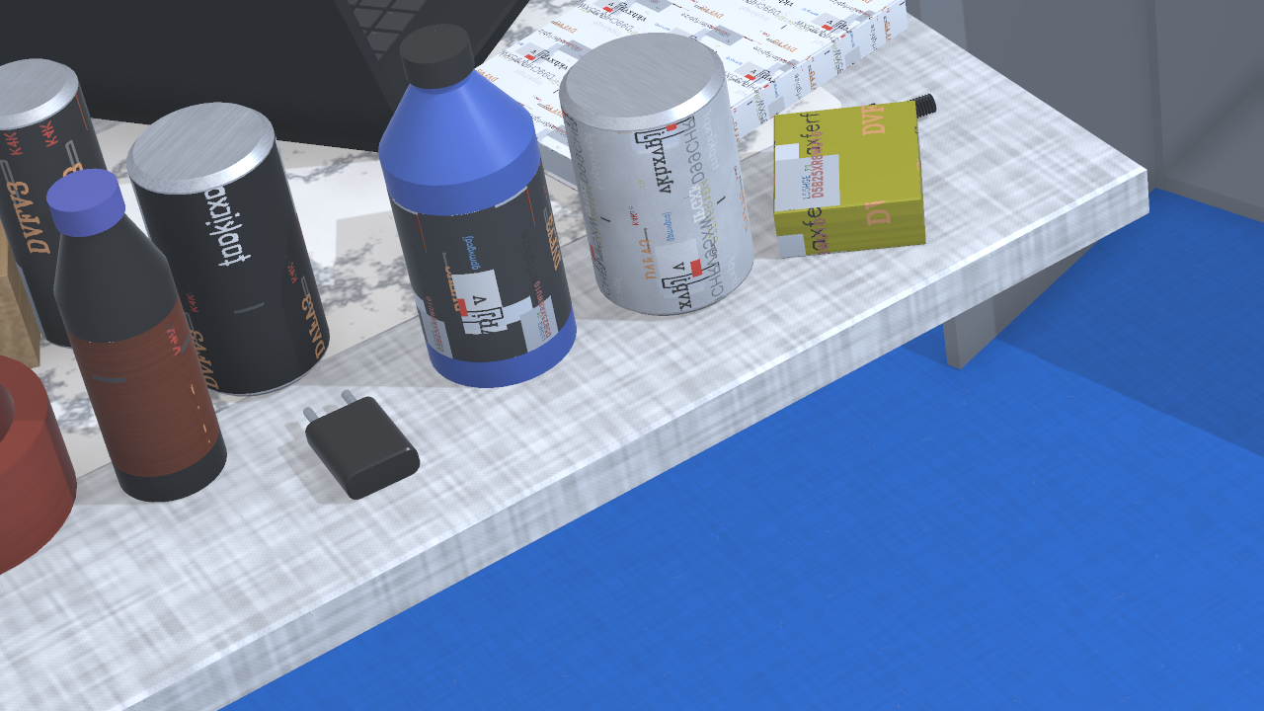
(1) I want to know how far the bottle at (474,219) is from the camera.
Solution: 130 centimeters.
(2) Give the depth of the surface at (465,290) relative to the camera.
Solution: 132 centimeters.
(3) Tell me how far into the scene the plug at (360,446) sits, measured from the camera.
Solution: 131 centimeters.
(4) For this photo, is the surface at (105,122) or the can at (658,173) closer to the camera?
Solution: The can at (658,173).
